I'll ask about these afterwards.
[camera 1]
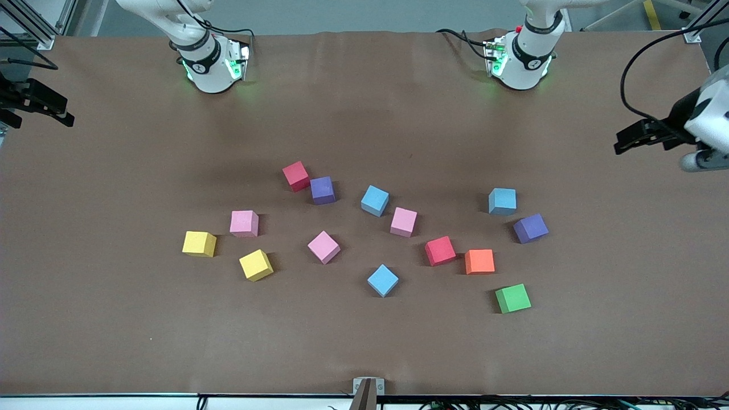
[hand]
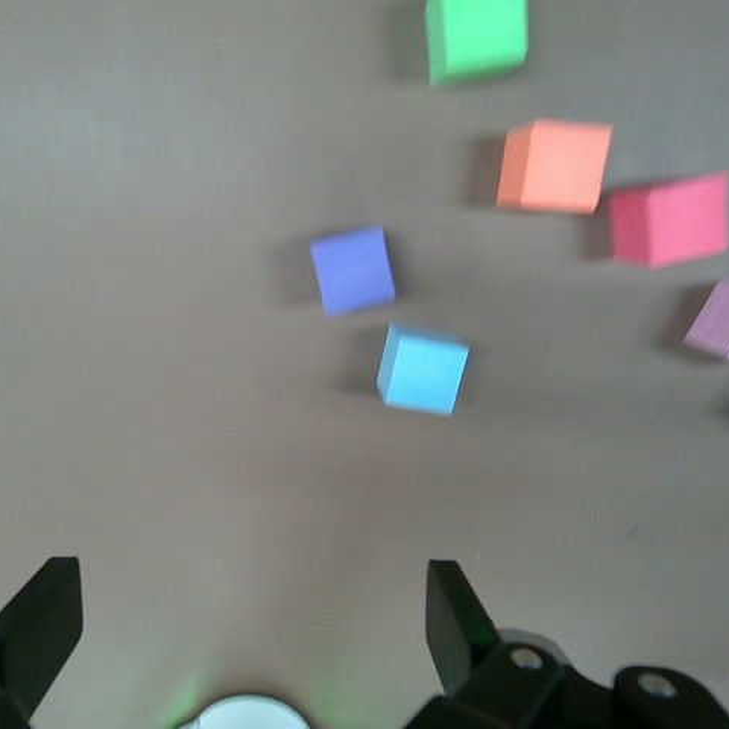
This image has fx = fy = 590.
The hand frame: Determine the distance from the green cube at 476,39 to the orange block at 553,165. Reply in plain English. Approximately 113 millimeters.
